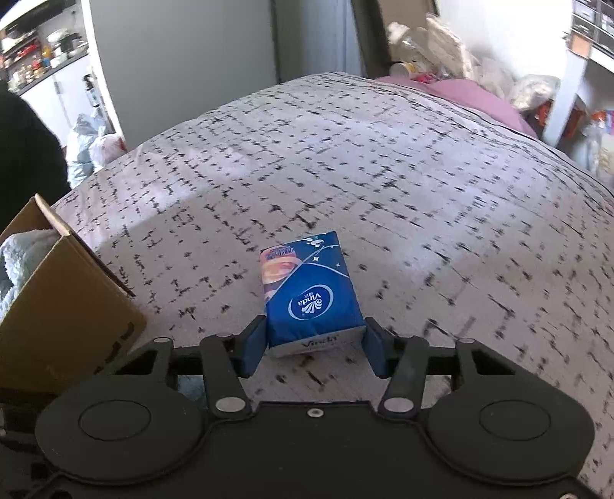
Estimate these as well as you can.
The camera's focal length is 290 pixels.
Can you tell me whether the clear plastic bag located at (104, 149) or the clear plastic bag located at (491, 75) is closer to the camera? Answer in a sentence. Of the clear plastic bag located at (104, 149) and the clear plastic bag located at (491, 75), the lower depth value goes to the clear plastic bag located at (491, 75).
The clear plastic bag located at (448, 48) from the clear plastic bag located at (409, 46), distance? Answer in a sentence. Going straight from the clear plastic bag located at (448, 48) to the clear plastic bag located at (409, 46) covers 10.6 cm.
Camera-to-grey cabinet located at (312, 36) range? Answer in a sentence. The depth at the grey cabinet located at (312, 36) is 109.1 cm.
